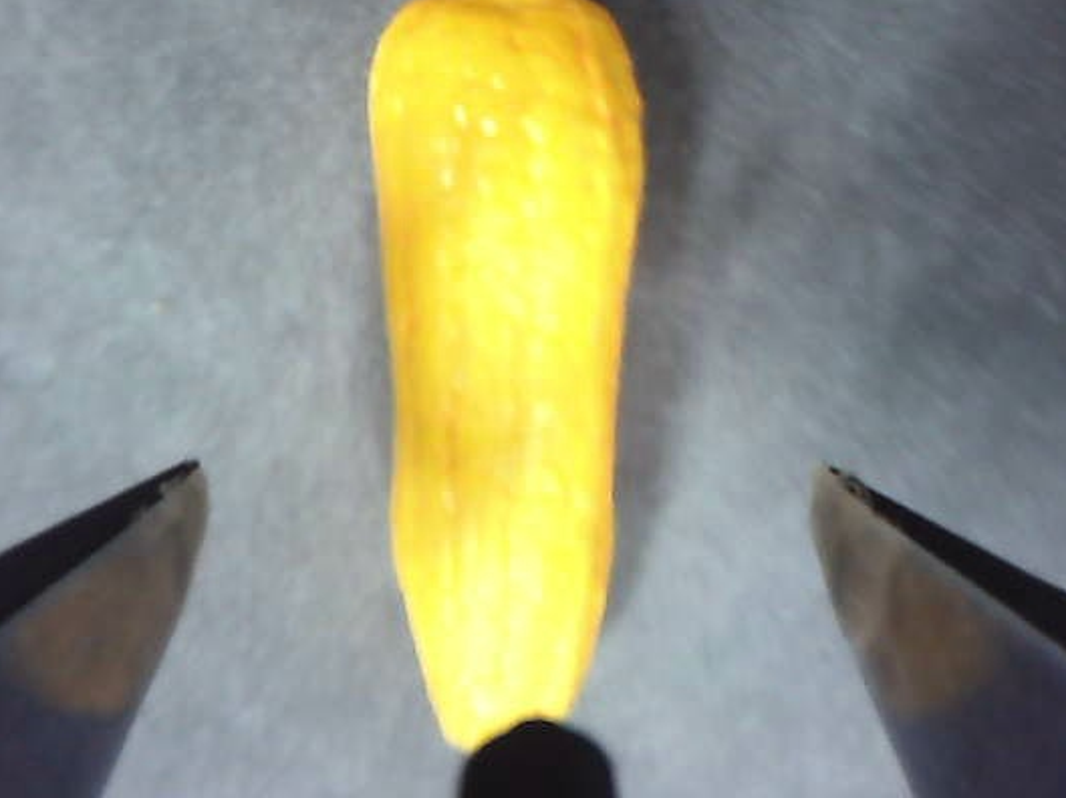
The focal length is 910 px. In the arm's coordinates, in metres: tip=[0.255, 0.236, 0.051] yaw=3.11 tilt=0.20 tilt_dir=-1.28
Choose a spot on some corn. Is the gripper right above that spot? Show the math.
Corn: pixel (506, 337)
Going straight down, the gripper lands at: (525, 480)
Error right in the image ≈ -0.004 m
Error up in the image ≈ 0.022 m
Image right, in the arm's axes = (cos(yaw), sin(yaw)) = (cos(3.11), sin(3.11)) = (-1.000, 0.032)
Image up, in the arm's axes = (-sin(yaw), cos(yaw)) = (-0.032, -1.000)
Move = error right × image right + error up × image up = -0.004 × (-1.000, 0.032) + 0.022 × (-0.032, -1.000) = (0.003, -0.022) m
Goal = tip + move = (0.255, 0.236) + (0.003, -0.022) = (0.258, 0.214) m
Distance to move = √(0.003² + (-0.022)²) = 0.022 m
Lined up (within 0.02 m)? 0.022 ≥ 0.02, so no
